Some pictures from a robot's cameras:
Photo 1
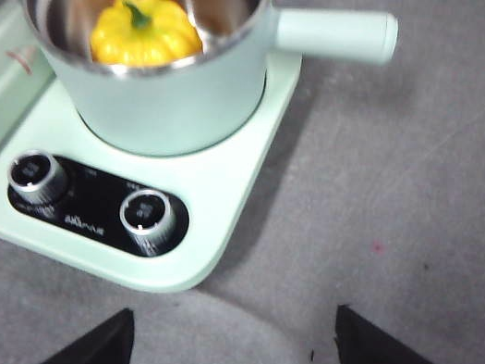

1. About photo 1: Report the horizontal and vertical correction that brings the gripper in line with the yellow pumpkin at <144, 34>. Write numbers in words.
Six centimetres to the left; nine centimetres up
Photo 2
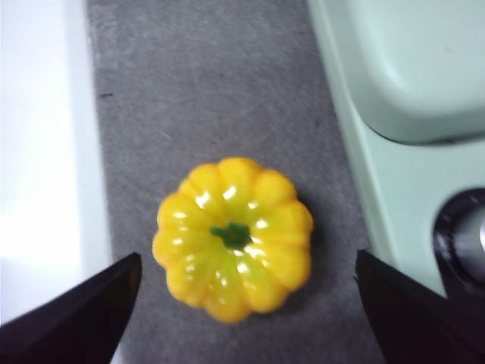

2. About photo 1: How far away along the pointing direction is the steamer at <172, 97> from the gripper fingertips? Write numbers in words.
Sixteen centimetres
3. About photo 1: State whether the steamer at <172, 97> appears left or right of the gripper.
Left
